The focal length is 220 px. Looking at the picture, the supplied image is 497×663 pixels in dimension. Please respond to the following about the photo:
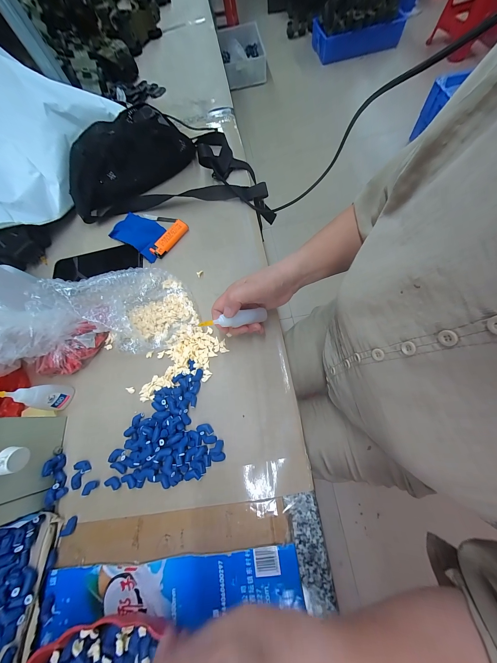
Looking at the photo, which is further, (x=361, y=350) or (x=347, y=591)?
(x=347, y=591)

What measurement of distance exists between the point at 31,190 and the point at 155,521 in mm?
589

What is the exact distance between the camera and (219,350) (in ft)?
1.04

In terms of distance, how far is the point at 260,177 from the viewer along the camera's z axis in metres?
2.12

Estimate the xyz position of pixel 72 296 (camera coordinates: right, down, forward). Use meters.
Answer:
(-0.218, -0.043, 0.272)

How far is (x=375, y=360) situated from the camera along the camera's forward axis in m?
0.22

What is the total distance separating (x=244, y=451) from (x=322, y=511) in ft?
3.00

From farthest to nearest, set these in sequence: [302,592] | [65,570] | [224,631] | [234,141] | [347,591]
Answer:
[347,591], [234,141], [65,570], [302,592], [224,631]

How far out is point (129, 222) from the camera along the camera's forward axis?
427 millimetres

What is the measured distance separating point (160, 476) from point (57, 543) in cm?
14.4

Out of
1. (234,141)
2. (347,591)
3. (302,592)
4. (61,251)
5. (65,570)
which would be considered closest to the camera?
(302,592)

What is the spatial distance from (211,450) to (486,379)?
0.26 m

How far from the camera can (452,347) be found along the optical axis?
0.532ft

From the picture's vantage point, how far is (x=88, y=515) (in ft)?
0.89

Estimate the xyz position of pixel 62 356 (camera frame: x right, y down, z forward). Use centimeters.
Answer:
(-26.7, 3.6, 31.6)

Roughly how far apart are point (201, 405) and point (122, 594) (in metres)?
0.21

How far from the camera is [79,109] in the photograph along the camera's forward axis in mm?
434

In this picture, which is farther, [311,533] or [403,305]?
[311,533]

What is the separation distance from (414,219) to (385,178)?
4.93 inches

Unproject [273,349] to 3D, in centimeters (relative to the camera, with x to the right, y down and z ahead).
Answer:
(3.7, 2.6, 31.9)

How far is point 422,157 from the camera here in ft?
0.60

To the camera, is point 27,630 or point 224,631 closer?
point 224,631

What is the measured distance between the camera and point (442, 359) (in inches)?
6.65
